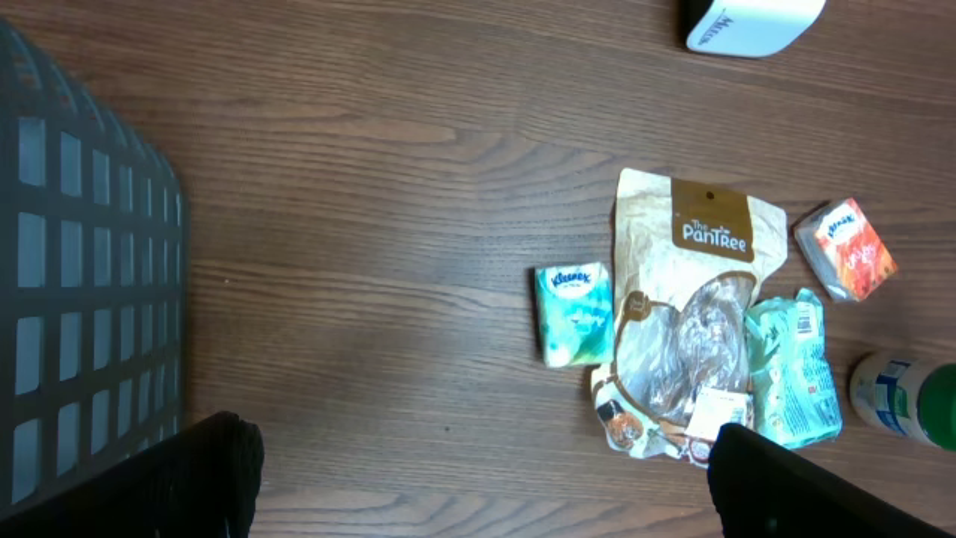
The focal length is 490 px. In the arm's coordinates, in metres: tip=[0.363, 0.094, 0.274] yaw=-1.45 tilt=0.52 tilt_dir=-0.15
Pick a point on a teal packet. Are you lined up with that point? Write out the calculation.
Teal packet: at (798, 419)
Where the gripper would land: (422, 330)
Error right in the picture ≈ 0.299 m
Error up in the picture ≈ -0.070 m
Picture right, in the arm's axes = (cos(yaw), sin(yaw)) = (cos(-1.45), sin(-1.45)) = (0.121, -0.993)
Picture up, in the arm's axes = (-sin(yaw), cos(yaw)) = (0.993, 0.121)
Move = error right × picture right + error up × picture up = 0.299 × (0.121, -0.993) + (-0.070) × (0.993, 0.121) = (-0.033, -0.305) m
Goal = tip + move = (0.363, 0.094) + (-0.033, -0.305) = (0.330, -0.211) m
Length of the move = √((-0.033)² + (-0.305)²) = 0.307 m
Lined up (within 0.02 m)? 0.307 ≥ 0.02, so no
